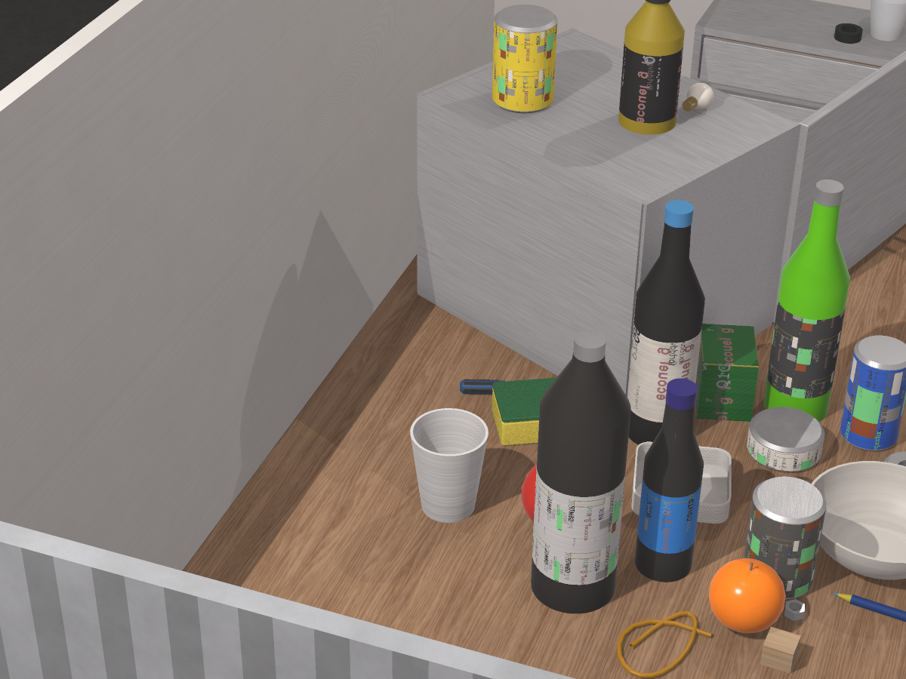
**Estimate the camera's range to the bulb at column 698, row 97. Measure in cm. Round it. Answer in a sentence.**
The distance between the camera and the bulb at column 698, row 97 comes out to 206 cm.

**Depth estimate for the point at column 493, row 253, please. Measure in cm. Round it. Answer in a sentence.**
The depth of the point at column 493, row 253 is 212 cm.

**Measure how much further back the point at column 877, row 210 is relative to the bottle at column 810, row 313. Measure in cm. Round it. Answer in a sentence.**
The front-to-back separation from the bottle at column 810, row 313 back to the point at column 877, row 210 is 37 cm.

